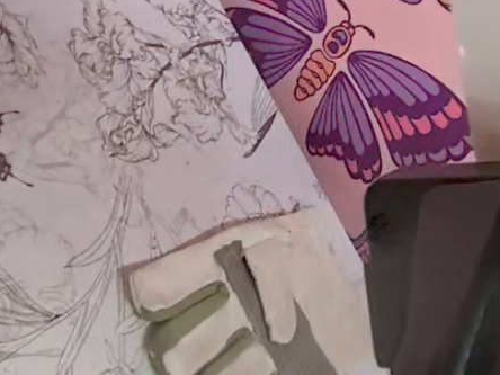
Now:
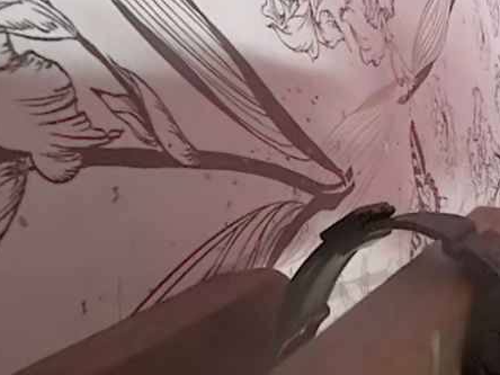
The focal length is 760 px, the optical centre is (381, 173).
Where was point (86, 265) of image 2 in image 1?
out of view
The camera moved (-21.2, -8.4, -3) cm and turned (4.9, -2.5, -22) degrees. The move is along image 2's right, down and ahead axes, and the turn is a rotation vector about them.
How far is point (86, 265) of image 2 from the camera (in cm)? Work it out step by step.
Match in image 1: out of view, so can't triangulate
Estimated depth ≈ 19.0 cm
